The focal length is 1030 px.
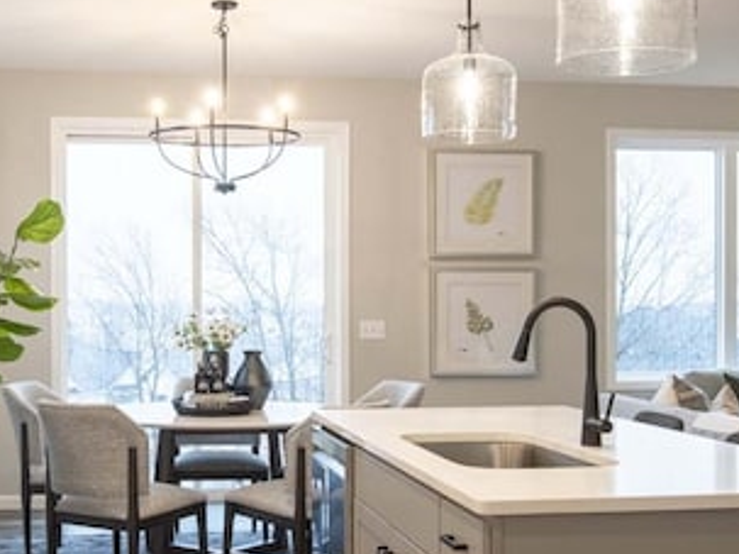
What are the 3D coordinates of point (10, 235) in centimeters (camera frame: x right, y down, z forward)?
(-220, -26, 616)

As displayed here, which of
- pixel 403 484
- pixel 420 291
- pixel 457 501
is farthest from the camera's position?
pixel 420 291

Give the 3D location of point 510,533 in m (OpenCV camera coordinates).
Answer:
(0.26, 0.48, 1.95)

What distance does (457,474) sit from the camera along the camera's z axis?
86.4 inches

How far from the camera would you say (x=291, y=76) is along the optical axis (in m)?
6.57

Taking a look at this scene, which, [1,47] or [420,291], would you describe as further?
[420,291]

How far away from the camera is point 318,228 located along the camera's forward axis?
6.76 meters

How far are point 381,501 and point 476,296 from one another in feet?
13.5

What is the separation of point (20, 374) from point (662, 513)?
193 inches

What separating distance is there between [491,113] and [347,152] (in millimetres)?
3141

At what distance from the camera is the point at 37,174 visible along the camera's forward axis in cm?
619

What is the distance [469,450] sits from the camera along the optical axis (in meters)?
3.03

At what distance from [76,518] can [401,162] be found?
11.2 feet

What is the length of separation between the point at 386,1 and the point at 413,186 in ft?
6.17

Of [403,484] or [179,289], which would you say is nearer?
[403,484]

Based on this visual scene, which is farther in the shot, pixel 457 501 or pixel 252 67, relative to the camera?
pixel 252 67

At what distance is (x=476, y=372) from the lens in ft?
22.1

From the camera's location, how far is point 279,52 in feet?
19.5

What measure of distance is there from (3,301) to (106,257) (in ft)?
9.64

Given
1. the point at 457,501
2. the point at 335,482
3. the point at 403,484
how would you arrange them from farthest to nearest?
the point at 335,482 → the point at 403,484 → the point at 457,501

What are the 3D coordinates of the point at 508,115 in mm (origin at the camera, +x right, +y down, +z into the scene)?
(462, -542, 3609)

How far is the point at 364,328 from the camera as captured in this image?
21.7ft

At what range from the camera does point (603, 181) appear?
7.04m
